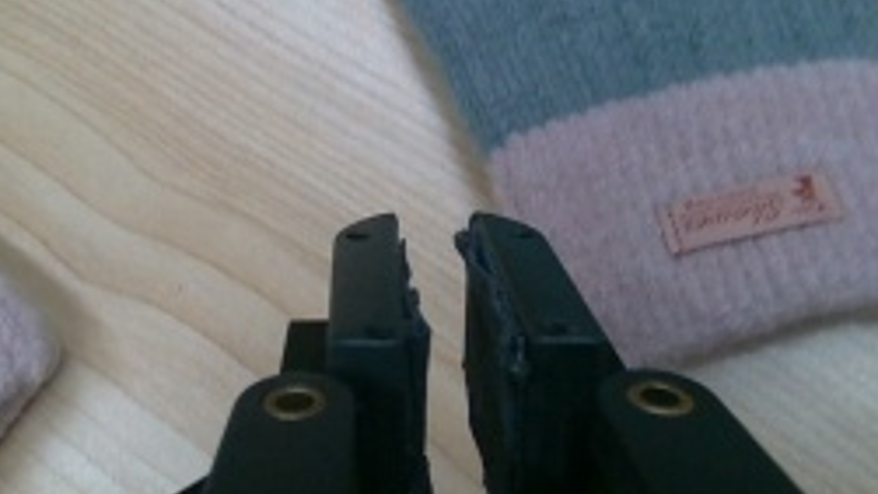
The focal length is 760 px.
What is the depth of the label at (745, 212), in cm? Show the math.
True span ≈ 3.4 cm
Opposite edges: (661, 231), (832, 193)
Span in the image = √((832 − 661)² + (231 − 193)²) = 175 px
Depth = focal length × true span / span in the image = 760 × 3.4 / 175 = 14.8 cm
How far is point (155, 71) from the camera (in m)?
0.183
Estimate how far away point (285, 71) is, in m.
0.179
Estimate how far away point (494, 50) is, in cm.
16.7
